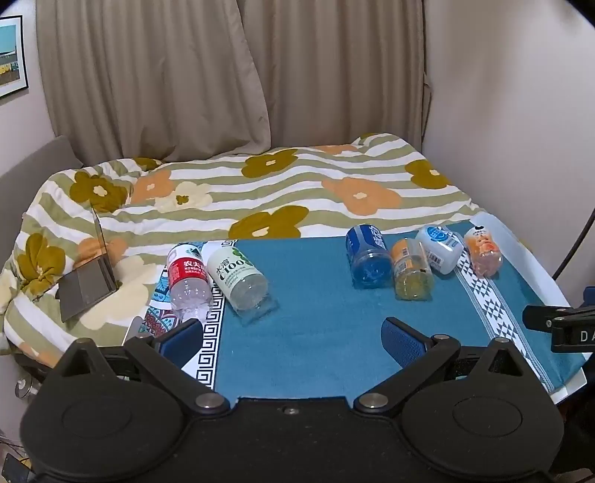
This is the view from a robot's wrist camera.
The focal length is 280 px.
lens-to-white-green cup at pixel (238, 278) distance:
363 mm
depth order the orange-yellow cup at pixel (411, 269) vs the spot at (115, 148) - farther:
The spot at (115, 148)
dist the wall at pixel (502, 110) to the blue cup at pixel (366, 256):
982 mm
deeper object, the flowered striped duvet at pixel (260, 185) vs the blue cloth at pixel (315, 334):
The flowered striped duvet
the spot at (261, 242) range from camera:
518 mm
